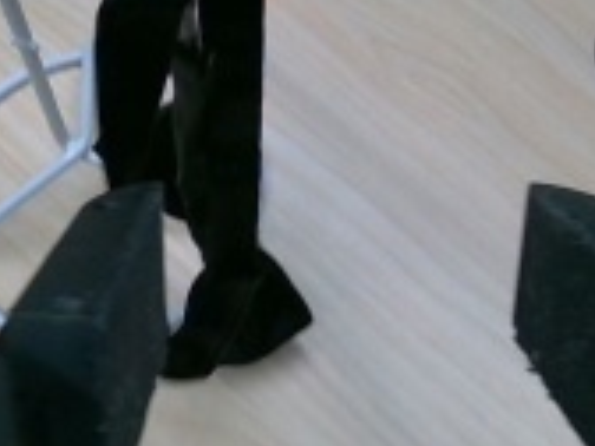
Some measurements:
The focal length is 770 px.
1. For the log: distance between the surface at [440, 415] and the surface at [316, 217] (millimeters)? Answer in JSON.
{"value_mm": 90}
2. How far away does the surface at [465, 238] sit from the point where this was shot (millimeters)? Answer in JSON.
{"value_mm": 314}
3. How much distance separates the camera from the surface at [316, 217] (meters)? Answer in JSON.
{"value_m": 0.315}
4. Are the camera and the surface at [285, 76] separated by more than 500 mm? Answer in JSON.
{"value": false}
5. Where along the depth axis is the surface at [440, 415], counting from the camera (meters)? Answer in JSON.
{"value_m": 0.283}
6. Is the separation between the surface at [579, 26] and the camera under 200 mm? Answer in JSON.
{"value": false}
